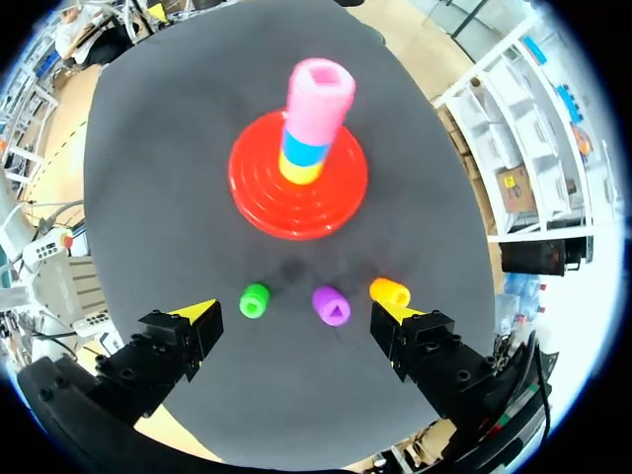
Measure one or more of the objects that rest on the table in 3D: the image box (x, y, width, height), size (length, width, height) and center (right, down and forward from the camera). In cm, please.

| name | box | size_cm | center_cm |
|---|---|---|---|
| purple plastic block | [312, 286, 39, 40] | [3.6, 3.1, 5.2] | [1.6, 7.4, 22.5] |

